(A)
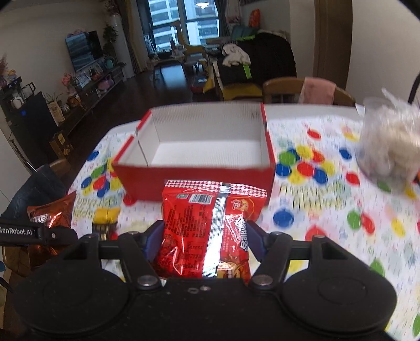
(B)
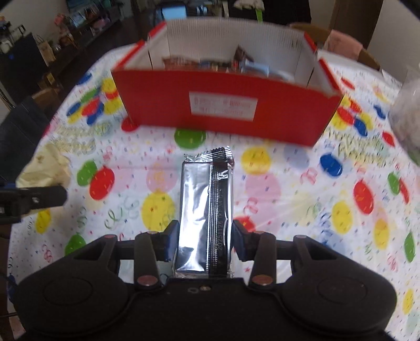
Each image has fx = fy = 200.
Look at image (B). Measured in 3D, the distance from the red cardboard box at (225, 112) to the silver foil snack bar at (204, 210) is 5.7 inches.
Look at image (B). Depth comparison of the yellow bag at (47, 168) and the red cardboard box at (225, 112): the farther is the red cardboard box.
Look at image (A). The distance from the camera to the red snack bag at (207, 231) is 5.4 inches.
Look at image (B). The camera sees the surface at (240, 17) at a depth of 51.2 inches.
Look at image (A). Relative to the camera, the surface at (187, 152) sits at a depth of 19.4 inches.
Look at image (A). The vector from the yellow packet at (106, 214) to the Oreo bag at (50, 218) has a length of 7.7 inches.
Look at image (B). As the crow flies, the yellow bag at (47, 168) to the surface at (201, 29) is 14.2 inches.
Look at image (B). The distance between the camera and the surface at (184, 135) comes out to 10.9 inches.
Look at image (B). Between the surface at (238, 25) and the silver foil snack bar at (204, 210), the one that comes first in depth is the silver foil snack bar at (204, 210).
